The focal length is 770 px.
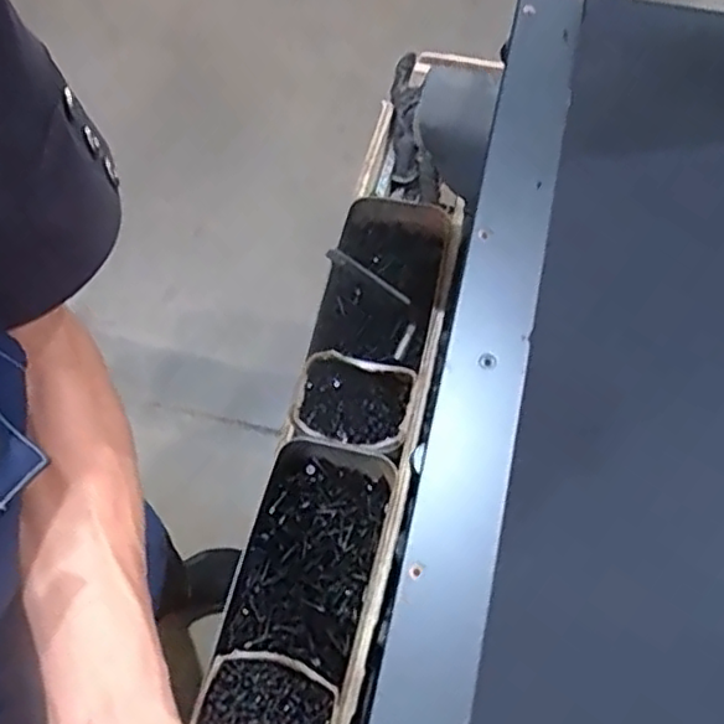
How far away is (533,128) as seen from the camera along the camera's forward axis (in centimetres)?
62.7

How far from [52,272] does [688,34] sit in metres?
0.56

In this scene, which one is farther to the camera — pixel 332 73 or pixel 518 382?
pixel 332 73

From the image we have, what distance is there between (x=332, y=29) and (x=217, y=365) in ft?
2.98

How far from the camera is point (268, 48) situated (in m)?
1.90

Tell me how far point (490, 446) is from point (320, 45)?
1.59 meters

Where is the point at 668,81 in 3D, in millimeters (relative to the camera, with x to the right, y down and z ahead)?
(254, -233, 635)

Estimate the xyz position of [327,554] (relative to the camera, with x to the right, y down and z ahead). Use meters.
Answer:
(-0.034, 0.194, 0.772)

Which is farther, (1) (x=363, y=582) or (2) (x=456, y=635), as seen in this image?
(1) (x=363, y=582)

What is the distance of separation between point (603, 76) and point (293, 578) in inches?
21.37

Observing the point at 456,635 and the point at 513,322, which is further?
the point at 513,322

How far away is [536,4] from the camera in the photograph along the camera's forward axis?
2.213 ft

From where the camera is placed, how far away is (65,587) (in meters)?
0.38

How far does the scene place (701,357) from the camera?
66.4 centimetres

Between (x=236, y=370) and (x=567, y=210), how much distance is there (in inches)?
37.58

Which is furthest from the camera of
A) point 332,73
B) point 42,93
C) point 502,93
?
point 332,73

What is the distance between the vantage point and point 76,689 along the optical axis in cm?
37.0

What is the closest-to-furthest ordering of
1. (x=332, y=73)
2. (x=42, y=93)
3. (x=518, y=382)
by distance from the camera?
(x=42, y=93) → (x=518, y=382) → (x=332, y=73)

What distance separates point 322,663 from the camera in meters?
0.71

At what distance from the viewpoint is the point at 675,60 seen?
2.080 feet

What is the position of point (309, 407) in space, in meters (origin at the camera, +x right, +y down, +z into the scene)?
(-0.057, 0.049, 0.827)

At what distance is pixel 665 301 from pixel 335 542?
0.39 metres

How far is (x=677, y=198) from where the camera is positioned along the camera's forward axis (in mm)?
642
